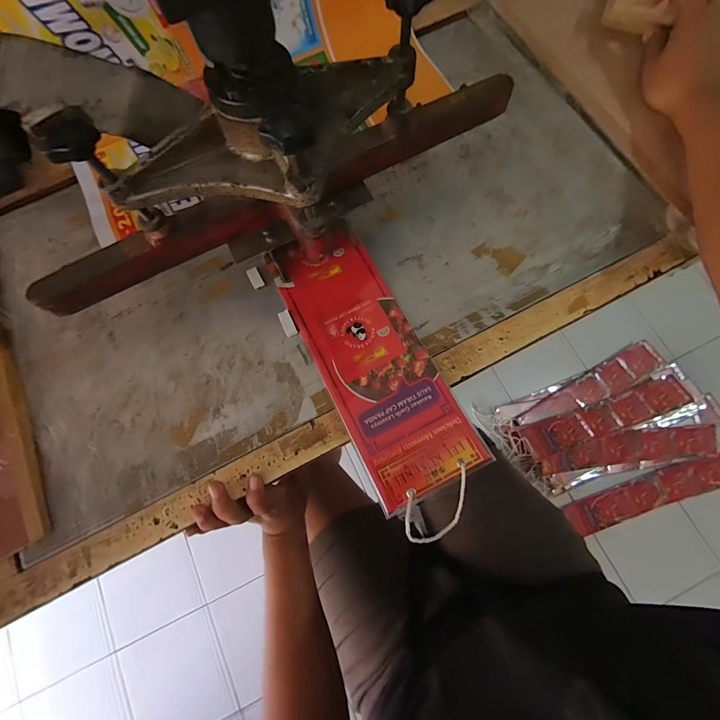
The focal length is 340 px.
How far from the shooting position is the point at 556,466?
3.675 ft

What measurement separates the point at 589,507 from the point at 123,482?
133.8cm

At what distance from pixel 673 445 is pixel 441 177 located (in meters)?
1.291

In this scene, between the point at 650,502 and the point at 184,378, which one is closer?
the point at 184,378

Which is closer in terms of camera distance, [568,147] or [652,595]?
[568,147]

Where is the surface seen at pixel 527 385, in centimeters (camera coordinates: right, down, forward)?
(61.1, 9.3, 125.2)

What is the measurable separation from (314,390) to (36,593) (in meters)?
0.314

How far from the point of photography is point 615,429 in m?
1.152

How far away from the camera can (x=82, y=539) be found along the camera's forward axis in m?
0.325

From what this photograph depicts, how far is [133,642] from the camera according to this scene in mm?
1073

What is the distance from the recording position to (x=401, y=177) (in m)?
0.417

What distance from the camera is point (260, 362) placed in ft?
1.186

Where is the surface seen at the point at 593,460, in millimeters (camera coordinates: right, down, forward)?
(779, 334, 1146)

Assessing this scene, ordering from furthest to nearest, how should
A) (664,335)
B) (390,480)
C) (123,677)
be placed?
1. (664,335)
2. (123,677)
3. (390,480)

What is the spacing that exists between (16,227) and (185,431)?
14.05 inches

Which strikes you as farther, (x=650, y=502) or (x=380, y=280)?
(x=650, y=502)

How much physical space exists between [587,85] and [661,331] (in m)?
1.226

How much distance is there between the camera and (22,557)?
0.319 m

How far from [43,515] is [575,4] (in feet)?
2.868

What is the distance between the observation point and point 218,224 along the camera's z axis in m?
0.323

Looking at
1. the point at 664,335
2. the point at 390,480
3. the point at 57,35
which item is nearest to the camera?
the point at 390,480

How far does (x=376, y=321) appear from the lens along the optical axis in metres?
0.366

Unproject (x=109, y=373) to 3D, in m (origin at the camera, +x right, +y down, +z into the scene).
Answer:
(-0.268, 0.014, 0.368)
